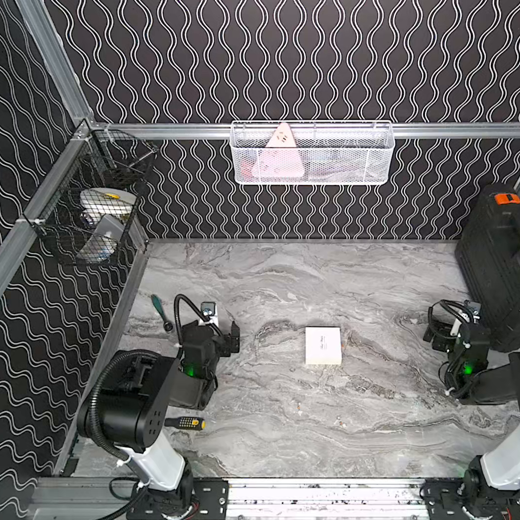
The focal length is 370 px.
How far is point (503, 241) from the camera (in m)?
0.923
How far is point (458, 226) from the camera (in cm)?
123.4
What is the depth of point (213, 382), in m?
0.764
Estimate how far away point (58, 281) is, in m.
0.848
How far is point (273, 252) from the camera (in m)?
1.205
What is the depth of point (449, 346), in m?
0.851
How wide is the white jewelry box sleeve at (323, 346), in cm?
9.3
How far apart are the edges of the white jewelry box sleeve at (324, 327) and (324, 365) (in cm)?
9.8
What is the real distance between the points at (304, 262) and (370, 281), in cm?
21.5
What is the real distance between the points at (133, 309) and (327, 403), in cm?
60.8
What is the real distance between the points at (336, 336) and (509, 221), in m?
0.517
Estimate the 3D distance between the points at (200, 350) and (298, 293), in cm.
43.1
